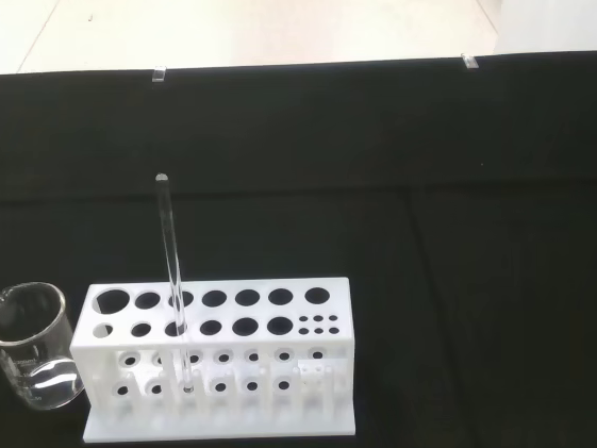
For the log: distance between the rack at (217, 359) and the surface at (488, 384) in centimetres? Reply in plain English.

It comes to 24.7 cm.

Is the rack at (217, 359) more in the foreground than the rod at (171, 279)?

nope

Can you tell me whether the surface at (560, 299) or the surface at (52, 54) is closer to the camera? Reply in plain English.

The surface at (560, 299), I think.

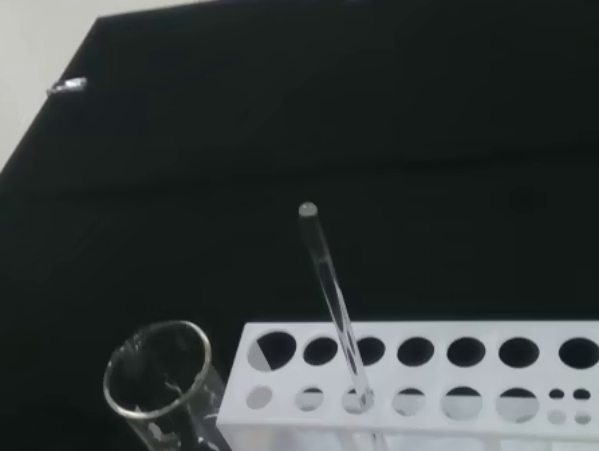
For the log: distance between the surface at (150, 61) and the black cloth at (492, 120) in centimetres? Reply in plain English.

It comes to 42.8 cm.

Is the surface at (122, 447) more in the foreground than the black cloth at (492, 120)?

yep

Can you tell me whether the white test tube rack at (440, 415) or the surface at (487, 250) is closer to the camera? Reply in plain English.

The white test tube rack at (440, 415), I think.

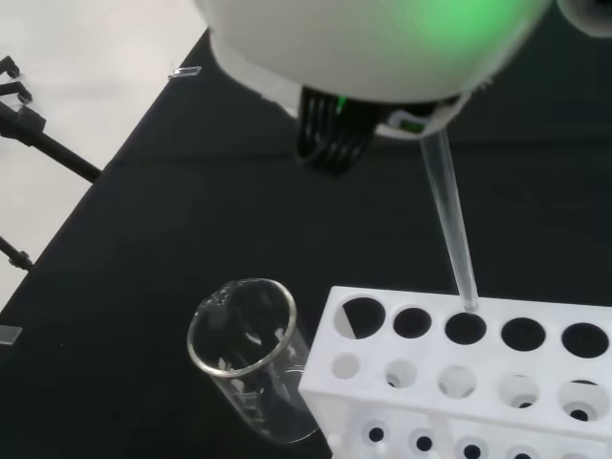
For the log: distance between the rod at (450, 214) and the rack at (458, 382) in centimetres? Reply in plain English.

It comes to 13.3 cm.

Is the surface at (247, 360) more in the foreground than the rod at (450, 214)?

nope

Can you tell me whether the surface at (134, 237) or the rack at (458, 382) is closer to the camera? Reply in plain English.

The rack at (458, 382), I think.

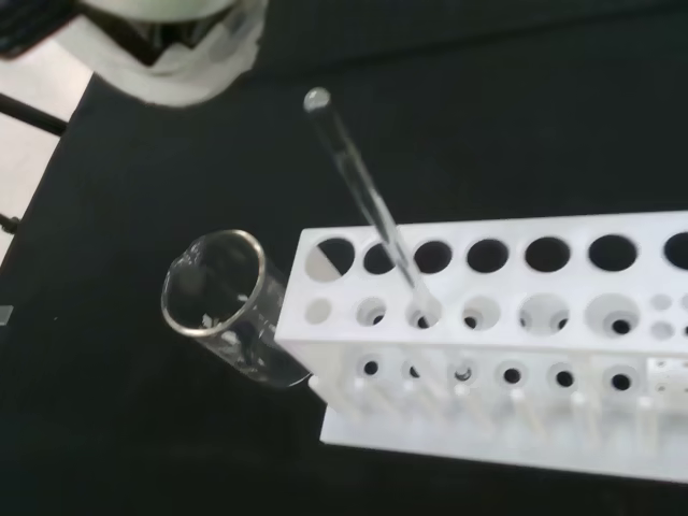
For the log: distance between the surface at (266, 218) and the surface at (264, 366) in centimetres? Reply in plain English.

It comes to 15.2 cm.

Is the surface at (544, 384) more in the foreground than the surface at (141, 147)?

yep

Can you tell me whether the surface at (96, 386) or the surface at (264, 366) is closer to the camera? Reply in plain English.

The surface at (264, 366), I think.

